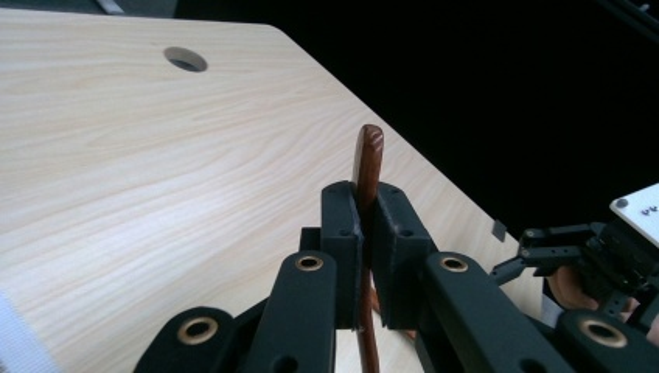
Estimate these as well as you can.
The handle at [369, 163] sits 9.5 centimetres from the camera.
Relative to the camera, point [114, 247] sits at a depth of 21.9 centimetres.
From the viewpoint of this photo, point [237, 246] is 26.6 centimetres away.
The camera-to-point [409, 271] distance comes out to 7.7 centimetres.
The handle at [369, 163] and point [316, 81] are 47.2 centimetres apart.
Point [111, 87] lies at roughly 31.2 centimetres from the camera.
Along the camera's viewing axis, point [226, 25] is 51.3 centimetres out.
